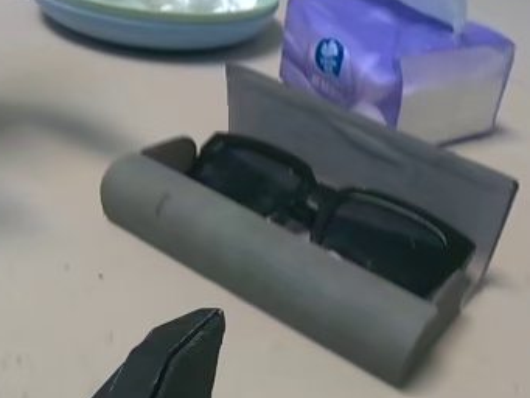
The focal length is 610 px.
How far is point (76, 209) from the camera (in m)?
0.268
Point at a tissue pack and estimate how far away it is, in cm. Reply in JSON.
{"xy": [384, 45], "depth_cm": 35.6}
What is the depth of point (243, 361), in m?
0.215
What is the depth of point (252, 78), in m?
0.286
